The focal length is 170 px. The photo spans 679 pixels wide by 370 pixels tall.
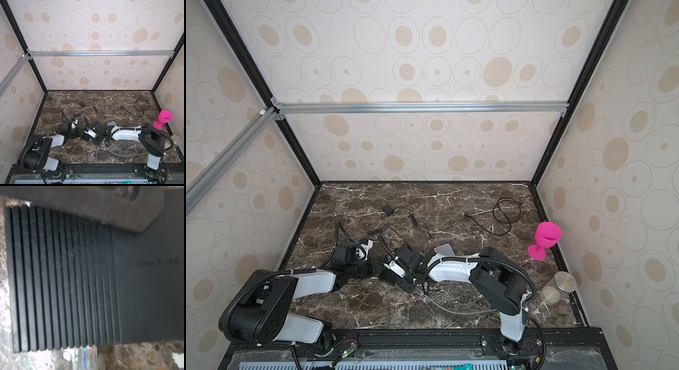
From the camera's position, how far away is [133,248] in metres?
0.08

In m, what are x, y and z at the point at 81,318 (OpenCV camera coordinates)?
(-0.005, 0.018, 0.077)

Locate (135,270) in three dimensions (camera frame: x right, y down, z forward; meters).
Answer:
(0.020, -0.003, 0.079)

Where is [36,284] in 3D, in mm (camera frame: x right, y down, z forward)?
(-26, 3, 79)

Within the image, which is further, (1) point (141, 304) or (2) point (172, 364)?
(2) point (172, 364)

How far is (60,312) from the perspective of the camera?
7.8cm

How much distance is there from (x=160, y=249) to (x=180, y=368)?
0.229ft

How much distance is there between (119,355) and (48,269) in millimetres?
64

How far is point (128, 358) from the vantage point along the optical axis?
101 millimetres

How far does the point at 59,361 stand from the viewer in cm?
10.2

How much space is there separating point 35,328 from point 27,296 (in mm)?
15

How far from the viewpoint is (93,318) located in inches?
3.05

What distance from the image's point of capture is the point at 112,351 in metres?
0.10

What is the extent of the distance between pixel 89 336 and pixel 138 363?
0.04 meters

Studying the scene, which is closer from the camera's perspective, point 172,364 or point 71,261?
point 71,261

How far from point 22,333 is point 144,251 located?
6.7cm

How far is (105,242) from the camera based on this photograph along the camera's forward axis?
0.264ft

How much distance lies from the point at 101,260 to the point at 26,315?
43mm

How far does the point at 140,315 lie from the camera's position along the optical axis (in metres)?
0.08

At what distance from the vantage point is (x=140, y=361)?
0.10 metres

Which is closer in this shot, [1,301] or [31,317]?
[31,317]
